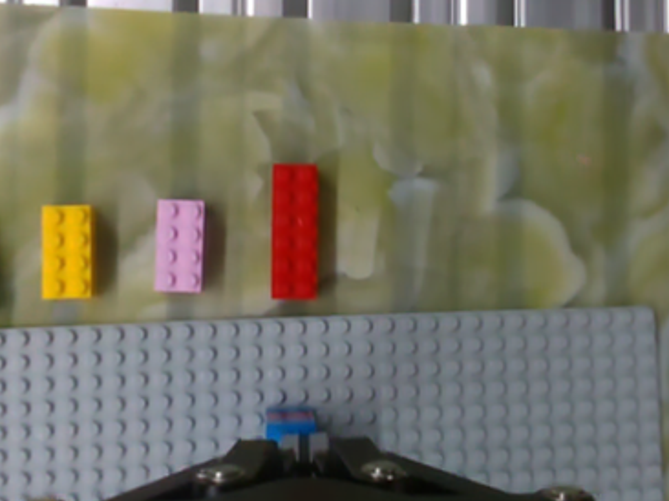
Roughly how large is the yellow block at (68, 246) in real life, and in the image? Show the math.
Physical size ≈ 3.1 cm
Endpoints: (68, 207), (68, 298)
Size in pixels = 298 − 207 = 91 px
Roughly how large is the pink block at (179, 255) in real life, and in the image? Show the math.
Physical size ≈ 3.0 cm
Endpoints: (178, 292), (181, 202)
Size in pixels = √((181 − 178)² + (292 − 202)²) = 90 px
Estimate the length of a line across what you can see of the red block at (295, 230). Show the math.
Physical size ≈ 4.6 cm
Endpoints: (295, 165), (295, 298)
Size in pixels = 298 − 165 = 133 px
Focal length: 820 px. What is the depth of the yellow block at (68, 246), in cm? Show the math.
Depth = focal length × physical size / size in pixels = 820 × 3.1 / 91 = 27.9 cm
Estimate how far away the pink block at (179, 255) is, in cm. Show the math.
Depth = focal length × physical size / size in pixels = 820 × 3.0 / 90 = 27.3 cm
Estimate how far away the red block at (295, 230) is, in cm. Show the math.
Depth = focal length × physical size / size in pixels = 820 × 4.6 / 133 = 28.4 cm
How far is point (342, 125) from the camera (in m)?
0.297
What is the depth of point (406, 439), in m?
0.290
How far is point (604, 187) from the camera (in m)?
0.303
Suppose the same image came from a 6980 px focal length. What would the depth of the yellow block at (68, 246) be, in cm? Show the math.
Depth = focal length × physical size / size in pixels = 6980 × 3.1 / 91 = 237.8 cm
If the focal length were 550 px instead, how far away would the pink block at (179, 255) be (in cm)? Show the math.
Depth = focal length × physical size / size in pixels = 550 × 3.0 / 90 = 18.3 cm
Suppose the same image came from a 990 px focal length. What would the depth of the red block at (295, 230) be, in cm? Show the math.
Depth = focal length × physical size / size in pixels = 990 × 4.6 / 133 = 34.2 cm
